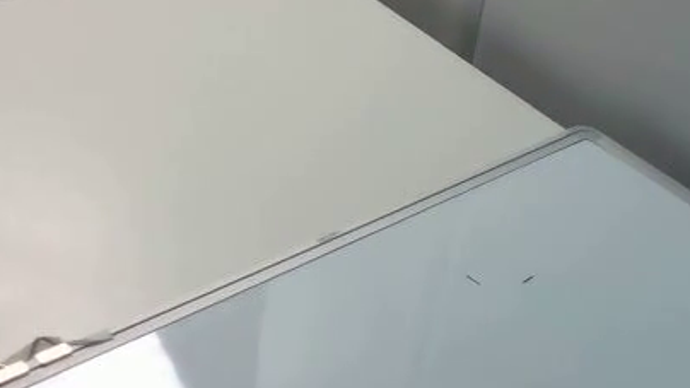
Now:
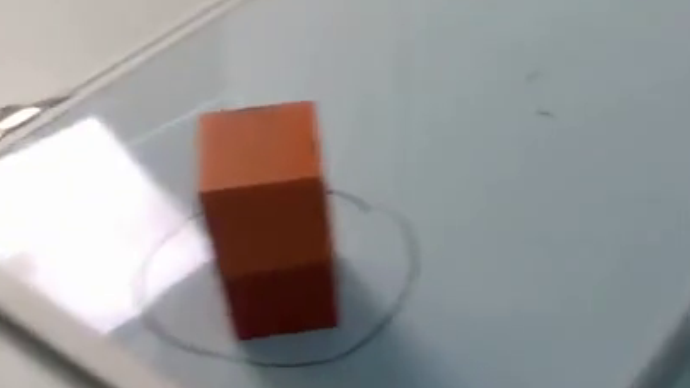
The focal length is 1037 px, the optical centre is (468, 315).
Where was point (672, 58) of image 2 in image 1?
out of view
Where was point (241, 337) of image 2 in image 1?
out of view
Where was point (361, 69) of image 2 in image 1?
[384, 371]
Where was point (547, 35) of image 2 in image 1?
[561, 373]
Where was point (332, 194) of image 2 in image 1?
out of view
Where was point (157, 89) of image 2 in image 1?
[193, 351]
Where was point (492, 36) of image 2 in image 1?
[511, 363]
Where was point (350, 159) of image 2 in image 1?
out of view
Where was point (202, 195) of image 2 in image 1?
out of view
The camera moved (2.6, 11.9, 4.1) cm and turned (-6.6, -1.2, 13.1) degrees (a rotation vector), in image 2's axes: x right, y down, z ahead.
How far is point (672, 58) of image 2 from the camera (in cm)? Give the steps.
In image 1: out of view, so can't triangulate
Estimated depth ≈ 63.6 cm
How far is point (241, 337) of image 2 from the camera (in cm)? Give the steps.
In image 1: out of view, so can't triangulate
Estimated depth ≈ 48.8 cm
